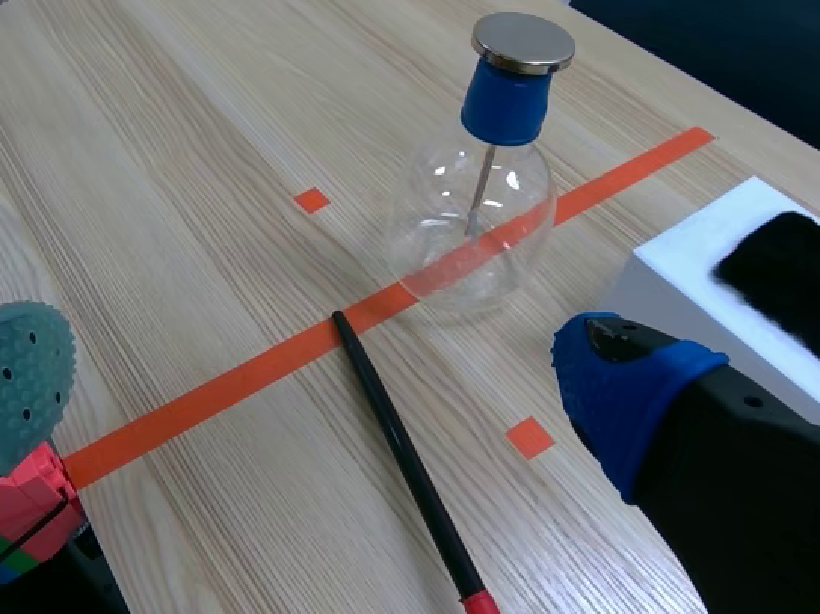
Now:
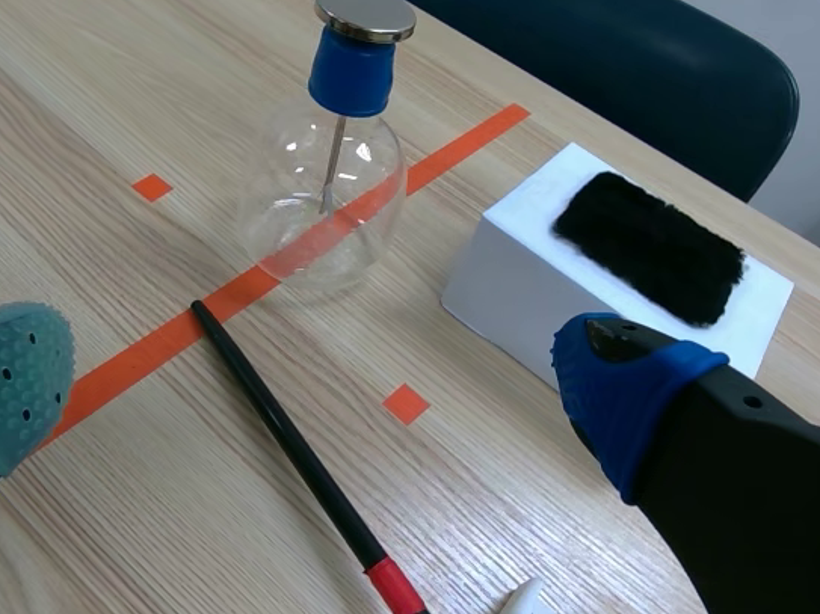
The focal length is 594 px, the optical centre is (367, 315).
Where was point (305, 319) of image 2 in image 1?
[439, 339]
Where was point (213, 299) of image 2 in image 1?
[353, 311]
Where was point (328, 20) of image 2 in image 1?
[482, 52]
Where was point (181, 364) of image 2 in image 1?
[317, 369]
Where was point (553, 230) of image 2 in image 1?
[713, 273]
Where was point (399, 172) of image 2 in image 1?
[548, 202]
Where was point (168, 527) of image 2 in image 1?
[285, 519]
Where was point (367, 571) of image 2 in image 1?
[463, 599]
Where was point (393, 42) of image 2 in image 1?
[549, 73]
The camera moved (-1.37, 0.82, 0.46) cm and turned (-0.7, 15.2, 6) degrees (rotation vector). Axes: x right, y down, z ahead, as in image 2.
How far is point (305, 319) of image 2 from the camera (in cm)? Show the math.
Match in image 1: (439, 339)
Lens distortion: small
Without the rotation = (439, 339) rotated by (0.7, -15.2, -6) degrees = (283, 332)
Disparity in x = 283 − 305 = -22 px
Pixels from centre = 283 − 367 = -84 px
Depth = (focal length × move right − pixels from centre × move ahead) ÷ disparity = (594 × (-1.37) − (-84) × 0.46) ÷ (-22) = (-813.78 − (-38.64)) ÷ (-22) = -775.14 ÷ (-22) = 35.2 cm
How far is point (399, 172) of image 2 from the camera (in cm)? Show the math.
Match in image 1: (548, 202)
Lens distortion: small
Without the rotation = (548, 202) rotated by (0.7, -15.2, -6) degrees = (373, 190)
Disparity in x = 373 − 399 = -26 px
Pixels from centre = 373 − 367 = 6 px
Depth = (focal length × move right − pixels from centre × move ahead) ÷ disparity = (594 × (-1.37) − 6 × 0.46) ÷ (-26) = (-813.78 − 2.76) ÷ (-26) = -816.54 ÷ (-26) = 31.4 cm
